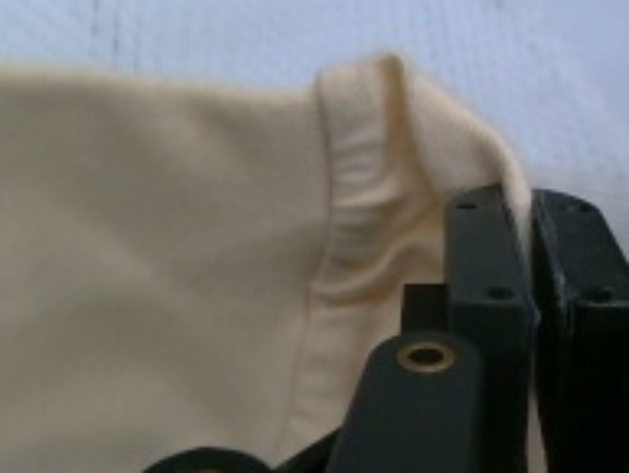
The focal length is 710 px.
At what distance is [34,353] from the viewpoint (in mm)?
127

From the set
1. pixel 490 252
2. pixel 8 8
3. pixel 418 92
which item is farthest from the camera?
pixel 8 8

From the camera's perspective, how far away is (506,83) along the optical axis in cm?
24.1

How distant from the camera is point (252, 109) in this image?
139 millimetres

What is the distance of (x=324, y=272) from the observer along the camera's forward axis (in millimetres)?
150

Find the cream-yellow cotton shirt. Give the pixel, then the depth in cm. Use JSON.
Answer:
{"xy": [148, 272], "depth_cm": 14.0}

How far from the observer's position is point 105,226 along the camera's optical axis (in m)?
0.138

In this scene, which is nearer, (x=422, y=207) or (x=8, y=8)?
(x=422, y=207)

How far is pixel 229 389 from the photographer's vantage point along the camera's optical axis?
0.144 meters

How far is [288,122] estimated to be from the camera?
0.140 m

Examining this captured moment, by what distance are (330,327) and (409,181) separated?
3.6 centimetres

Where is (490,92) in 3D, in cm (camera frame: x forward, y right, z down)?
(23.5, 6.0, -4.9)

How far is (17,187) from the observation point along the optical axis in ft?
0.450

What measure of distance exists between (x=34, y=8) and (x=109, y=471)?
4.91 inches

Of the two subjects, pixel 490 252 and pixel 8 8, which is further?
pixel 8 8

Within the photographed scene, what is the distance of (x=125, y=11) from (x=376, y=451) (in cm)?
17.3

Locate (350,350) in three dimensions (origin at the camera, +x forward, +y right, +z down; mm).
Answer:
(148, 8, 24)

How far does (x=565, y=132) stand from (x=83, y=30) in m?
0.154
